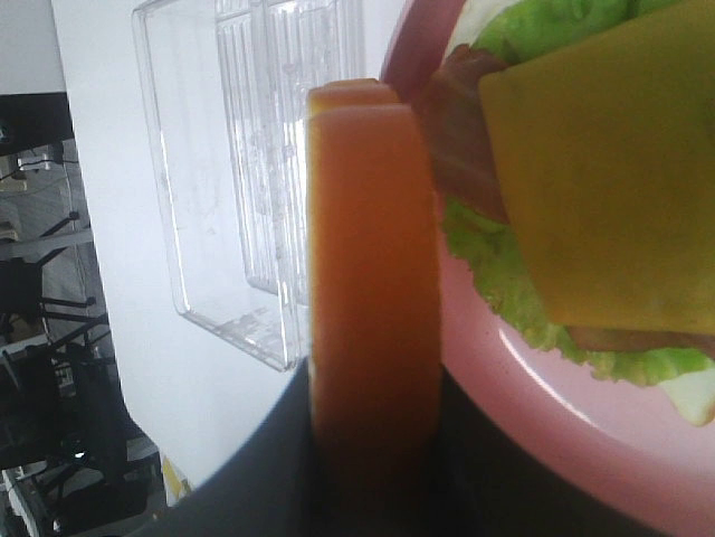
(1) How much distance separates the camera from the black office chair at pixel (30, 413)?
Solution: 248.7 centimeters.
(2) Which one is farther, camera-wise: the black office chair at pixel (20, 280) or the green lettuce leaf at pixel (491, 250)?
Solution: The black office chair.
